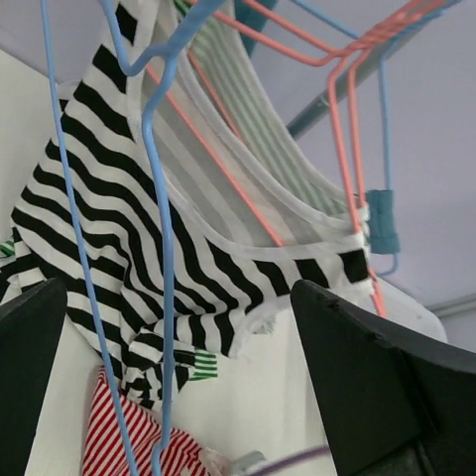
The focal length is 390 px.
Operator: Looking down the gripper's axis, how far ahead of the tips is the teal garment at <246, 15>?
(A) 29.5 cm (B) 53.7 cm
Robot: A
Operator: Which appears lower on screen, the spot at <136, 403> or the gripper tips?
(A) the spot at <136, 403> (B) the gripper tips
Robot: A
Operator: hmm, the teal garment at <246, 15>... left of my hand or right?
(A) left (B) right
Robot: B
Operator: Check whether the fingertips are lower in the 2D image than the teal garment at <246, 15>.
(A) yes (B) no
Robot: A
